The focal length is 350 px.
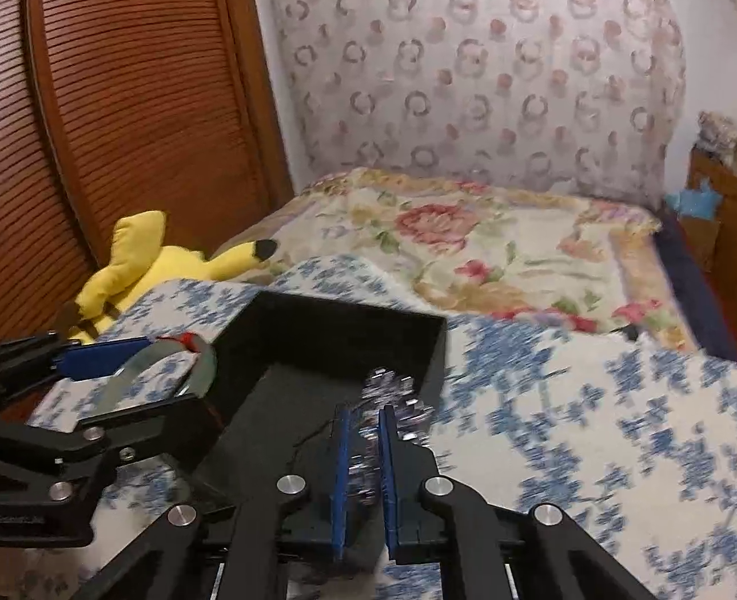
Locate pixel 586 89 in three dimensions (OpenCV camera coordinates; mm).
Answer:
(1114, -1113, 1320)

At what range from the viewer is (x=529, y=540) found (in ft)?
0.188

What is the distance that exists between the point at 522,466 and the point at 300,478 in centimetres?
13.9

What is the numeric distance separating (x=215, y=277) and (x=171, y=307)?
340 millimetres

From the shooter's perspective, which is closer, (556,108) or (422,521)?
(422,521)

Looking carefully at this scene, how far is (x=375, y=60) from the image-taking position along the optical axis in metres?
1.652

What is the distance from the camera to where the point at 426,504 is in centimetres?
7.2

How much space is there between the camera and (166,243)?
899 millimetres

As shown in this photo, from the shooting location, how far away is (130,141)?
0.716m

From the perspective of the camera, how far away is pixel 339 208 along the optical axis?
115.9 centimetres

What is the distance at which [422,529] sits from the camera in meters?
0.065

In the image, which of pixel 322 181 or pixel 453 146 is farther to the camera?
pixel 453 146

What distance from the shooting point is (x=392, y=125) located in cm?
186.8

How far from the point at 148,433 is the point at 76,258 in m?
0.874

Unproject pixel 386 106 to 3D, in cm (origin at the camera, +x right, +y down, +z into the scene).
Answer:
(10.7, -111.6, 180.8)

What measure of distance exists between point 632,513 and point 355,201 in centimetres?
118.1

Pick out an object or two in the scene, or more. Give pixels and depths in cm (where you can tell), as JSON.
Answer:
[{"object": "box", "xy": [343, 333], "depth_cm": 21.4}, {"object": "bangle", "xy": [200, 373]}]
